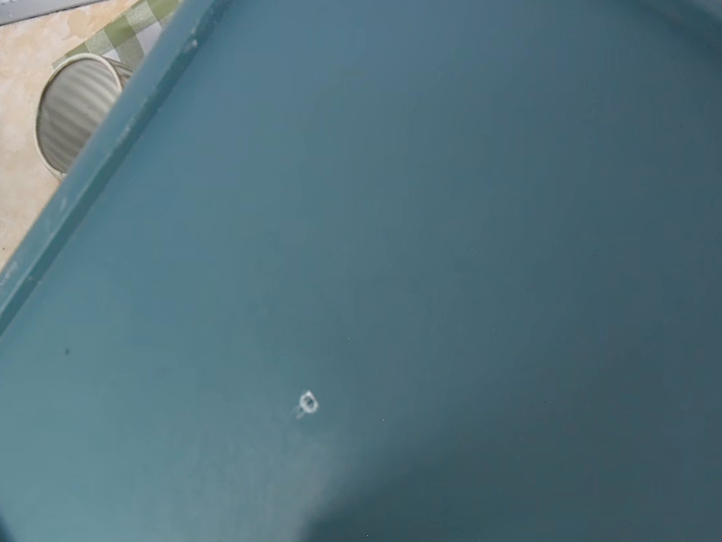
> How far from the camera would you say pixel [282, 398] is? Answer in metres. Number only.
0.099
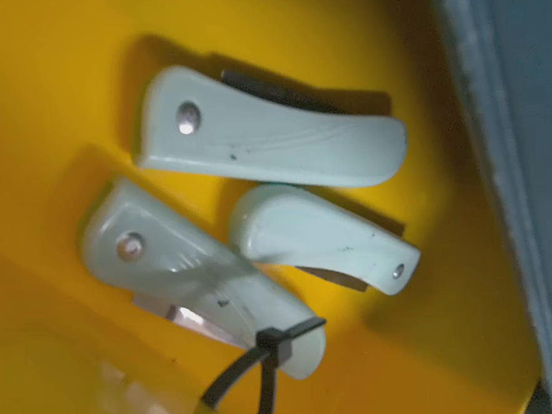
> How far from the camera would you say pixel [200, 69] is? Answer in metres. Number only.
0.114
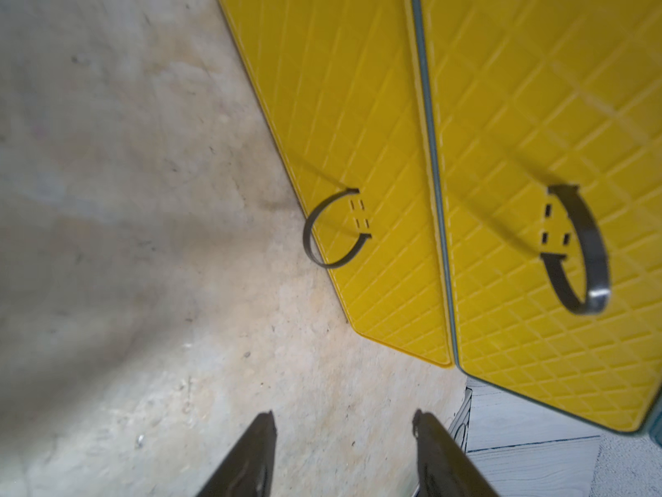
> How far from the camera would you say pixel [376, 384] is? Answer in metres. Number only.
0.253
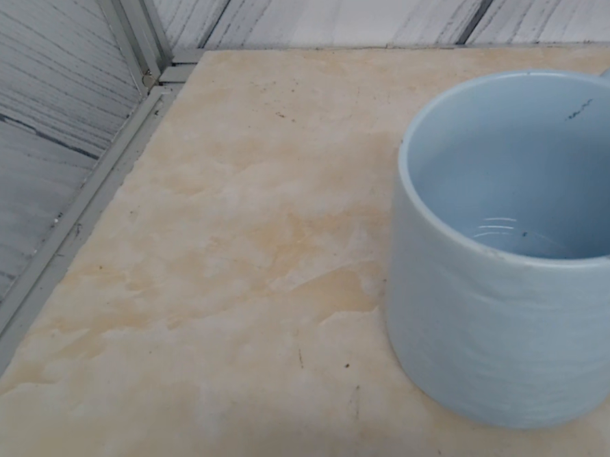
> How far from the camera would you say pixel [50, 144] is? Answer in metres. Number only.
0.348
